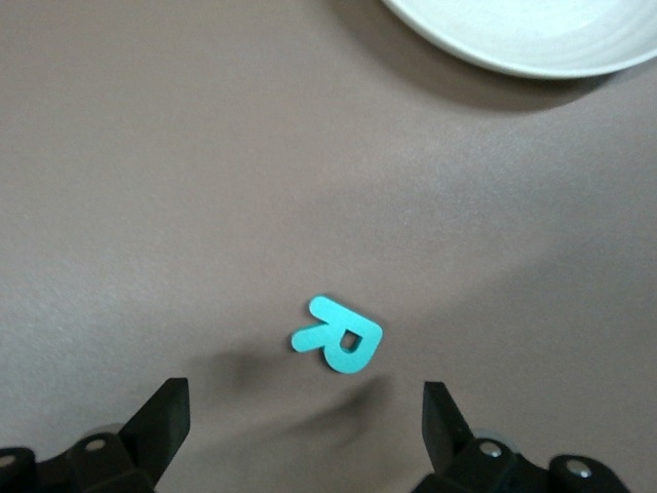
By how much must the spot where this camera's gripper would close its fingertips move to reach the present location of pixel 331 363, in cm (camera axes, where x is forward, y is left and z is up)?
(0.7, -1.0, 1.4)

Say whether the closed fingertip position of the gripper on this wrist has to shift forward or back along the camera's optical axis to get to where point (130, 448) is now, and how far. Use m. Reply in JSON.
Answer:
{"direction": "back", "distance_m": 0.052}

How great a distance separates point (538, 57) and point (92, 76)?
20.2cm

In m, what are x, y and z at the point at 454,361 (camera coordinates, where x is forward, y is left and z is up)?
(0.182, -0.056, -0.050)

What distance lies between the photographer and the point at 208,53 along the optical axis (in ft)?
0.584

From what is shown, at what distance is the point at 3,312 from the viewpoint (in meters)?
0.166

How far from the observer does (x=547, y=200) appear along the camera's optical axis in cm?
18.9

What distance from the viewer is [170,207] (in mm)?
174

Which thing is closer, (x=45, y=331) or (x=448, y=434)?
(x=448, y=434)

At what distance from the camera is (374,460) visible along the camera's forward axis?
177 mm

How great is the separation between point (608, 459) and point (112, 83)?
11.23 inches

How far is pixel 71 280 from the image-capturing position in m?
0.169

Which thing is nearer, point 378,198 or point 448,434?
point 448,434

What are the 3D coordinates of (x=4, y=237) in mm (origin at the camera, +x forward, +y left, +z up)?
(167, 139, 6)

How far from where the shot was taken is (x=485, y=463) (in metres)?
0.099

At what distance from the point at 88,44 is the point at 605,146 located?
24.4 cm

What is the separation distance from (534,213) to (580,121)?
5.1cm

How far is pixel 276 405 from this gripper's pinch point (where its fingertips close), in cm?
1.8

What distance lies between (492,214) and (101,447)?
6.83 inches

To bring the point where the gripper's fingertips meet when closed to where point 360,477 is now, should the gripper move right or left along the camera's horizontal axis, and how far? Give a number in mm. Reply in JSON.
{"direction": "right", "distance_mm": 23}

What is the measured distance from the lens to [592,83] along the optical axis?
0.634 ft

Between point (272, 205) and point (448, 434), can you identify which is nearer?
point (448, 434)

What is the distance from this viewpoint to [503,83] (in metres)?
0.189

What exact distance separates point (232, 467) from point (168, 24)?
198 mm

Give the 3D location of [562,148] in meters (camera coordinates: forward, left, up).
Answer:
(0.191, -0.111, 0.050)
